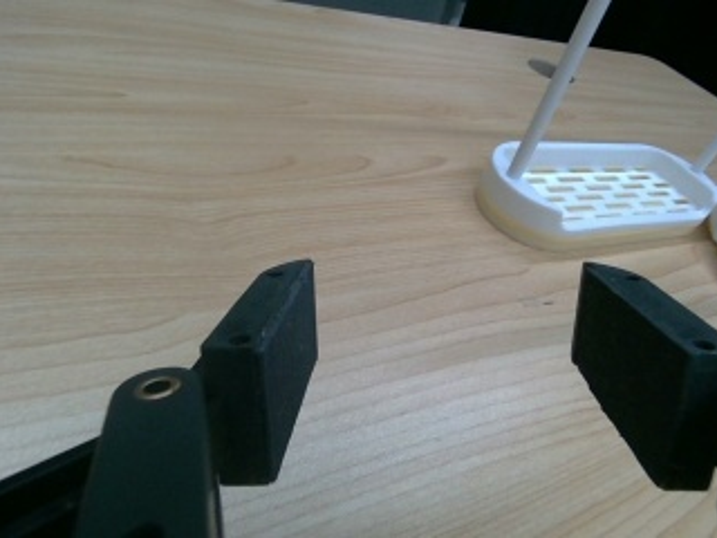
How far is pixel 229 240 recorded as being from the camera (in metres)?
0.200

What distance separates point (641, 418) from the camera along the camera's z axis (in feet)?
0.247

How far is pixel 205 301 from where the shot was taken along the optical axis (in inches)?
6.93

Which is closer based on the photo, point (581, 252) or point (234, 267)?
point (234, 267)

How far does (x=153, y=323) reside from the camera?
165mm

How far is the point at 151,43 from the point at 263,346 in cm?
30.2

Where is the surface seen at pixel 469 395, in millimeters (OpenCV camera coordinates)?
(40, 45, 170)

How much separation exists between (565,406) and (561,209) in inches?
3.91

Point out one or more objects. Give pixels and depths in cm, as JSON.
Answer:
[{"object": "rack", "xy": [601, 196], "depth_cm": 27.4}]

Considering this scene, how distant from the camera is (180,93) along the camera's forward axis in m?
0.272

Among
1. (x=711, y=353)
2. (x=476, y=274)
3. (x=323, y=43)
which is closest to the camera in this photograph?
(x=711, y=353)

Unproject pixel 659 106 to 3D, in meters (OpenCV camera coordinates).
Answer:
(0.307, -0.166, 0.468)

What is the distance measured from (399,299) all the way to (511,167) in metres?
0.094

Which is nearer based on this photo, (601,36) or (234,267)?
(234,267)

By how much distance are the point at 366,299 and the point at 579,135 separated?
0.868 ft

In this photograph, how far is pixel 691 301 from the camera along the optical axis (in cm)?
24.1

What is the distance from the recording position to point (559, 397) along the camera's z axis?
0.178 meters

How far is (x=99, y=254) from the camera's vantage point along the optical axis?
0.182 m
